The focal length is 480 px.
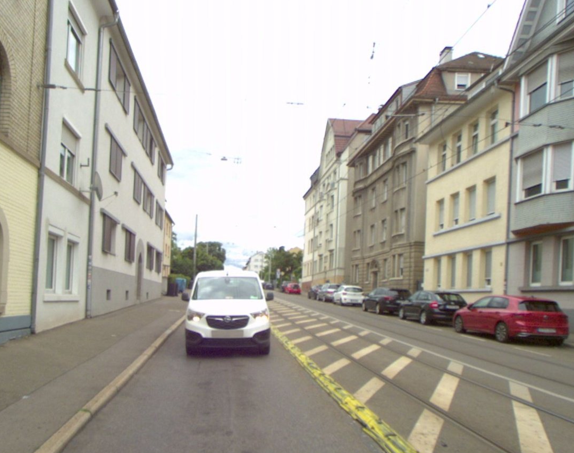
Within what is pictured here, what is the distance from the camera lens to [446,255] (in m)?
28.4

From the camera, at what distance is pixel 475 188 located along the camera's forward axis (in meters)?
26.1

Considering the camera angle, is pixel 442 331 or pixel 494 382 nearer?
pixel 494 382

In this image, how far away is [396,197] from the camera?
122 ft

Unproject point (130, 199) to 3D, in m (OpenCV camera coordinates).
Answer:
(-6.78, -1.13, 20.21)

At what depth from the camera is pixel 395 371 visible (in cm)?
1081

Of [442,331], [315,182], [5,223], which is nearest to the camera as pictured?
[5,223]

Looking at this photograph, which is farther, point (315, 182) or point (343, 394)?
point (315, 182)

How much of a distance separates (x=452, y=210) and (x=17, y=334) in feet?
79.0

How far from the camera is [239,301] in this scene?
12.4 metres

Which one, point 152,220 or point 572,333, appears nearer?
point 572,333

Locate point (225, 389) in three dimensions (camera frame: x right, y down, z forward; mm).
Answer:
(-1112, 2848, 8098)

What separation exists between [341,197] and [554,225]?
3606 centimetres

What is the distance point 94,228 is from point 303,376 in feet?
29.4

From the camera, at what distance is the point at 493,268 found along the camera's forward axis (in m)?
24.1

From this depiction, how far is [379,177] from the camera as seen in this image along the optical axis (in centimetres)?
4349

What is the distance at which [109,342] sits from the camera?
10.8 meters

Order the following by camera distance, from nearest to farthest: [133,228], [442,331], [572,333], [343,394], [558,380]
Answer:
[343,394]
[558,380]
[572,333]
[133,228]
[442,331]

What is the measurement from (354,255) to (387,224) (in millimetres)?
7890

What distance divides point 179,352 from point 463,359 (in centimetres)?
762

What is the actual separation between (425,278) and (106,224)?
23.7 metres

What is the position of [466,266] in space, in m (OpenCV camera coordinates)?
(8.84, 2.17, 26.19)

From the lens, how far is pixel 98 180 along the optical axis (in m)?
13.7
